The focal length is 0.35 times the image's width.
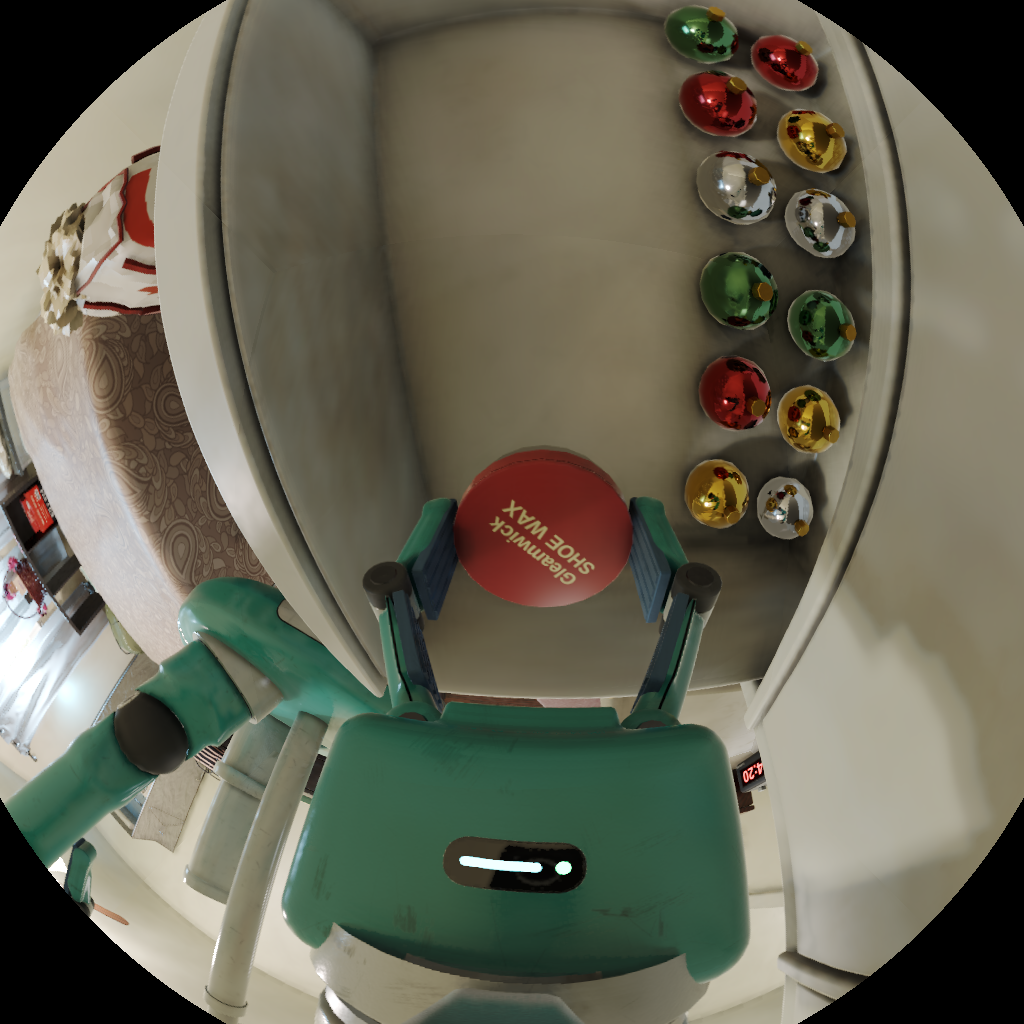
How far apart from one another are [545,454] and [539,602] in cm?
6.7

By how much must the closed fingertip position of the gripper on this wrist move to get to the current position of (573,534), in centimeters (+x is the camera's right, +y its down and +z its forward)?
(1.1, -0.1, -0.6)

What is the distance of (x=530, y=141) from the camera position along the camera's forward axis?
0.471 feet

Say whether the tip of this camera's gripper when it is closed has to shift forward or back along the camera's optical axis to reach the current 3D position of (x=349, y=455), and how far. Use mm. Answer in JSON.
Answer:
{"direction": "forward", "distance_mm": 46}

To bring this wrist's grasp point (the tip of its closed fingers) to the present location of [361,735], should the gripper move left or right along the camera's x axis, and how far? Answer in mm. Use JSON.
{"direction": "left", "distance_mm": 37}

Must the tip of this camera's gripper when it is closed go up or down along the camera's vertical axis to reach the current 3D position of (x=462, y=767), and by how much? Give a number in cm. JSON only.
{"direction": "down", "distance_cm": 2.9}

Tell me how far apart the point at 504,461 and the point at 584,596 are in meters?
0.068

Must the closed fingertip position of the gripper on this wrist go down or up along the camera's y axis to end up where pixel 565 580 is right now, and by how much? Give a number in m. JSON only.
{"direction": "down", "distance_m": 0.019}

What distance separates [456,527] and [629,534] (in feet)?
0.214

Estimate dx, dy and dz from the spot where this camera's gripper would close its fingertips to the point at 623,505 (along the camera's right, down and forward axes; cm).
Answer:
(2.7, -1.2, -1.5)

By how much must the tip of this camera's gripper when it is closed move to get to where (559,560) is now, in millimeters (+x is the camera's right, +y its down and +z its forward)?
(7, 10, 1)

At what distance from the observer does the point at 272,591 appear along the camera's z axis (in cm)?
37.8

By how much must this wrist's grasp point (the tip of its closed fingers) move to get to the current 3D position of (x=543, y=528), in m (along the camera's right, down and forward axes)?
(0.000, -0.003, -0.007)

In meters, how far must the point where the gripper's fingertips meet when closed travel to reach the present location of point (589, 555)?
0.020

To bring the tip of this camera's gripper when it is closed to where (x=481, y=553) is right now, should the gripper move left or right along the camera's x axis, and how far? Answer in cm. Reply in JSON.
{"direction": "left", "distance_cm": 2.4}

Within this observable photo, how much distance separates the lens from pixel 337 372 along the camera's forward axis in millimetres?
164

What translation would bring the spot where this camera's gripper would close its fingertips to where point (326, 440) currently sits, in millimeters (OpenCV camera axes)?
(-105, -45, 23)

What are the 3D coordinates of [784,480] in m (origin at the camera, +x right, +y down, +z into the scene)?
(0.232, -0.027, 0.238)

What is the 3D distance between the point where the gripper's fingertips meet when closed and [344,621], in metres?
0.126

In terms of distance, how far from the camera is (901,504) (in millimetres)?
59
